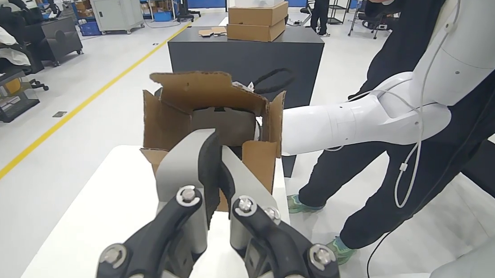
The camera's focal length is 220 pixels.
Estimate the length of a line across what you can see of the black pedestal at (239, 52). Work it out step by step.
Actual size ≈ 72.0 cm
Edge pixels: (175, 36), (317, 73)
Size in pixels = √((317 − 175)² + (73 − 36)²) = 147 px
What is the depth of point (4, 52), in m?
2.198
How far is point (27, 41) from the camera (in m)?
3.004
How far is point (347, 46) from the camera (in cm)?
371.9
